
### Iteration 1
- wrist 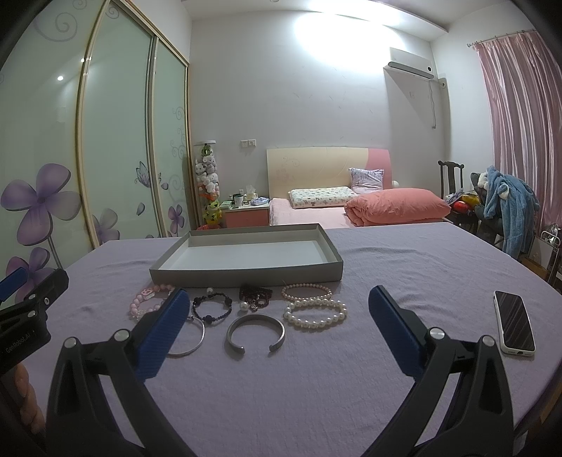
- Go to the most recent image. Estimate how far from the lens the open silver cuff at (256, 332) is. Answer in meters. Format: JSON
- {"estimate_m": 0.24}

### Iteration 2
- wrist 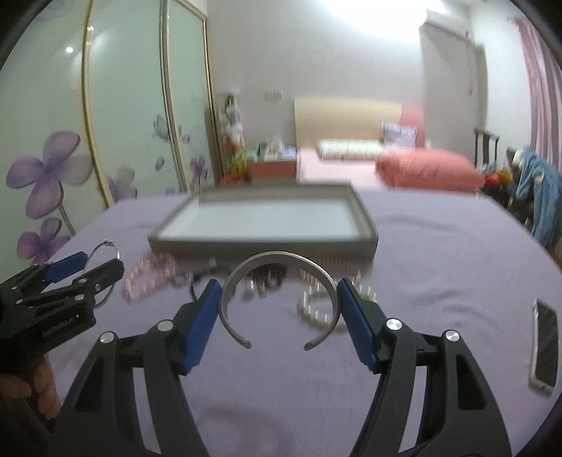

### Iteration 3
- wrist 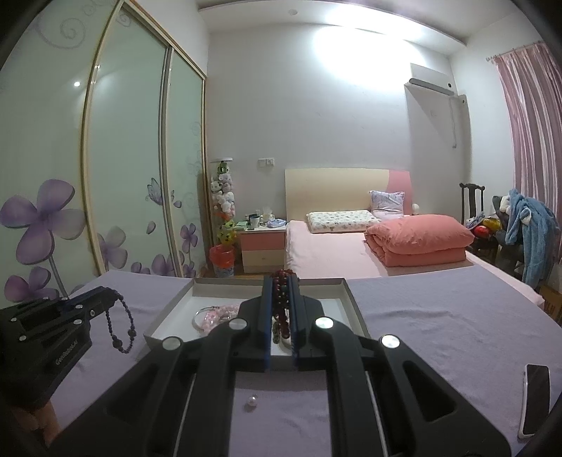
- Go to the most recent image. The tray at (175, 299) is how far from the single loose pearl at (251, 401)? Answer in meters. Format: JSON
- {"estimate_m": 0.25}
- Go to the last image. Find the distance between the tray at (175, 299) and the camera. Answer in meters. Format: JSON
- {"estimate_m": 0.36}
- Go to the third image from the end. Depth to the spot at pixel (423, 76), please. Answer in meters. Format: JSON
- {"estimate_m": 1.87}
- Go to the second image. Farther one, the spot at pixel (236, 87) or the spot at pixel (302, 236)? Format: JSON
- {"estimate": "spot at pixel (236, 87)"}
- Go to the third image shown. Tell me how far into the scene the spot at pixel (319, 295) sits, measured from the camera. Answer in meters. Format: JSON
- {"estimate_m": 0.41}
